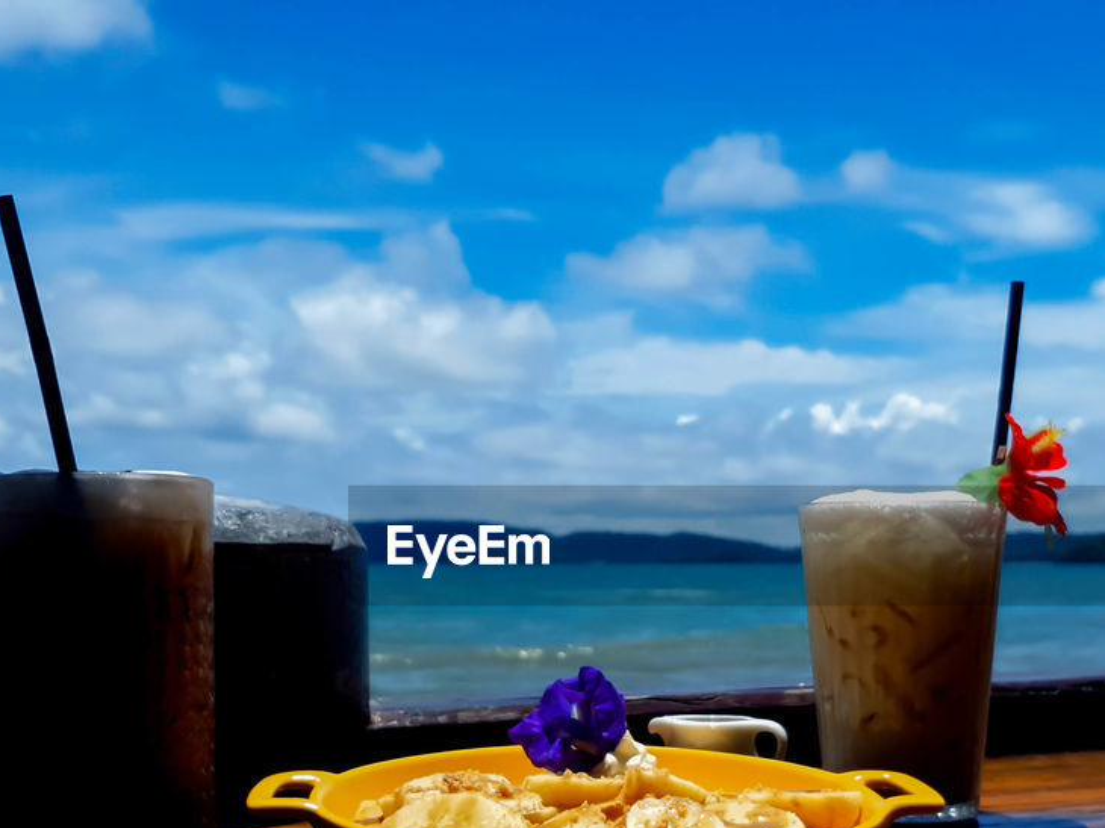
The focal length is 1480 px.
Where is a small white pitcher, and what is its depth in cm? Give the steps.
Pixel: (721, 733)
Endpoints: (647, 725), (784, 739)
Apparent size = sqrt((784 - 647)**2 + (739 - 725)**2) = 138 px
Real size ~ 7.0 cm
Distance = focal length * real size / apparent size = 1480 * 7.0 / 138 = 75.1 cm
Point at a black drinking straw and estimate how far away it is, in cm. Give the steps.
Pixel: (37, 332)
Endpoints: (3, 197), (70, 471)
Apparent size = sqrt((70 - 3)**2 + (471 - 197)**2) = 282 px
Real size ~ 11.0 cm
Distance = focal length * real size / apparent size = 1480 * 11.0 / 282 = 57.7 cm
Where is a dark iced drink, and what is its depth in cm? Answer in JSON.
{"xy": [91, 677], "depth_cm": 55.7}
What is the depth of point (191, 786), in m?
0.580
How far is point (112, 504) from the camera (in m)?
0.561
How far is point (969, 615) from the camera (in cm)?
67.5
